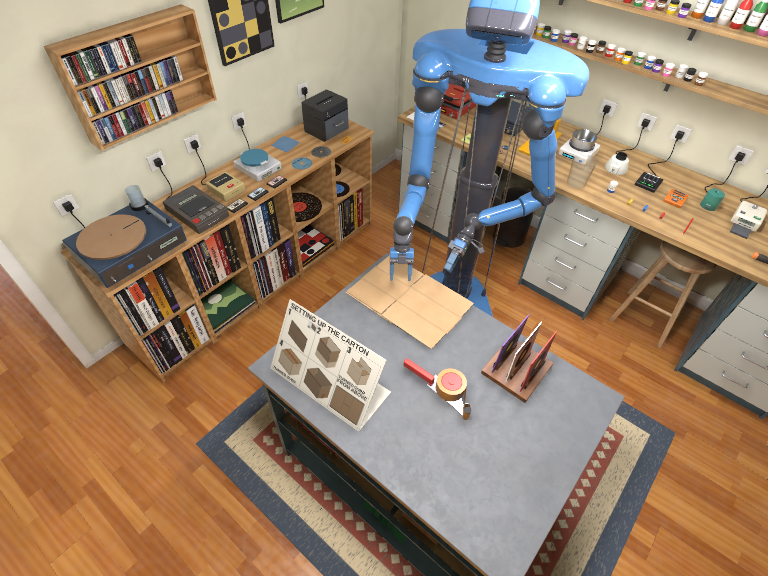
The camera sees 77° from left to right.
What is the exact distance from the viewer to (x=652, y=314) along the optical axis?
3.138 meters

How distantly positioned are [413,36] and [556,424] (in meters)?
2.880

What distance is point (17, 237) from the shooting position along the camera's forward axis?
2140mm

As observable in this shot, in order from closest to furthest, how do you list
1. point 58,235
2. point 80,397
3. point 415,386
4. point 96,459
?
point 415,386 → point 58,235 → point 96,459 → point 80,397

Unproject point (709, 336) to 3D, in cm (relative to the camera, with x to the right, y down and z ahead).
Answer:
(173.6, 25.9, 257.2)

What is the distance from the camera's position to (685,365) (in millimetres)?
2763

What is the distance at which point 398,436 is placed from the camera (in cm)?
164.9

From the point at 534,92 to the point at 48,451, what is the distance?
2.803 metres

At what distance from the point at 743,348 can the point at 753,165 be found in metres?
0.960

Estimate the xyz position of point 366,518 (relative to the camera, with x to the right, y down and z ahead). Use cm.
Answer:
(-8.0, 104.9, 219.4)

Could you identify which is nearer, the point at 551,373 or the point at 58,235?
the point at 551,373

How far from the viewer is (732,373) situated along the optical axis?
259.6cm

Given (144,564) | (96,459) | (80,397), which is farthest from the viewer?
(80,397)

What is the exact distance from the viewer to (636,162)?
2.770 metres

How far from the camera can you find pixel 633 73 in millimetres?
2649

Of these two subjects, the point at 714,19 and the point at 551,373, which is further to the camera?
the point at 714,19

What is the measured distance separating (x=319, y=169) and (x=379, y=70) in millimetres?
1018

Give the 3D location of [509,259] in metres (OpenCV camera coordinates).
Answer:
(0.896, -0.204, 3.443)

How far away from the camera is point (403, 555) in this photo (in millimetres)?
2098

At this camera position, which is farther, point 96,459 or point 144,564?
point 96,459

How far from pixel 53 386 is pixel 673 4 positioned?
12.286ft

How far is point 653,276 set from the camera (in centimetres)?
277.5

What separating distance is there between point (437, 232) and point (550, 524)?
2.365 meters
